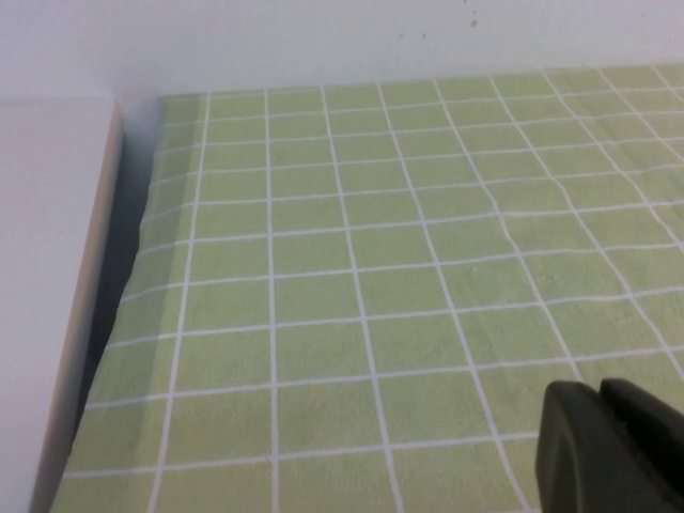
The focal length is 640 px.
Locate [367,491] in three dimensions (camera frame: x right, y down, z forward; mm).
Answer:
(10, 96, 266)

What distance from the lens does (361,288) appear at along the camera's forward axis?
36.5 centimetres

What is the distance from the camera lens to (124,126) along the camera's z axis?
58.4cm

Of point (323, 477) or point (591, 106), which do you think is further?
point (591, 106)

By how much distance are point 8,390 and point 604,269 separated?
1.068ft

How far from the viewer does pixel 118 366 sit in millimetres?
326

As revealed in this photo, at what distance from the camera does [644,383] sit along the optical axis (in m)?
0.306

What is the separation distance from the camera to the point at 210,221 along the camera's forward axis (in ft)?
1.386

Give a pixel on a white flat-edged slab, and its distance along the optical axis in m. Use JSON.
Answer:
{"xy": [53, 267], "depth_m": 0.391}

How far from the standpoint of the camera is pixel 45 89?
0.560 meters

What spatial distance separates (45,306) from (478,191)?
0.922 ft

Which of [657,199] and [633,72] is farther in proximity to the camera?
[633,72]

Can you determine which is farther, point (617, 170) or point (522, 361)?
point (617, 170)

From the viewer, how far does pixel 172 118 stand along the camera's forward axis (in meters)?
0.542

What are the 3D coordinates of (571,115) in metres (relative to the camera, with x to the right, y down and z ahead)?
(0.184, -0.116, 0.520)

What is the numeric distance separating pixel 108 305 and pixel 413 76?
1.096 feet

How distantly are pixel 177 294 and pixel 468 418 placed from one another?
0.177 metres

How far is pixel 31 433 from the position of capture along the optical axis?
29.8 cm
